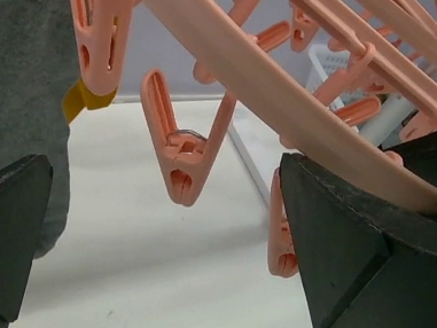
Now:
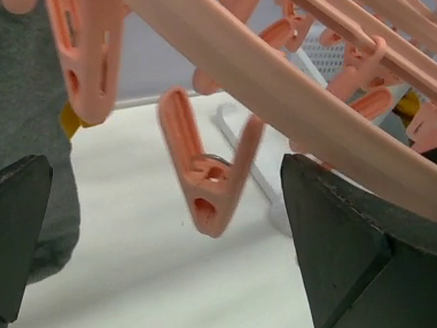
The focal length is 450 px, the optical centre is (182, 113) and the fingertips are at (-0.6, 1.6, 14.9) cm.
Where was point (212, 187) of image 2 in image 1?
[188, 159]
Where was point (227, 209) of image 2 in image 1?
[201, 178]
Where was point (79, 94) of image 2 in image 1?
[89, 68]
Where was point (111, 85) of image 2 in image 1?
[118, 62]
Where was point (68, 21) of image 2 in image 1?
[85, 2]
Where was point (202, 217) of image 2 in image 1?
[177, 188]
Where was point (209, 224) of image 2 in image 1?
[183, 193]
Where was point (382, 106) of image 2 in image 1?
[371, 111]
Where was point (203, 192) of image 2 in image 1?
[179, 163]
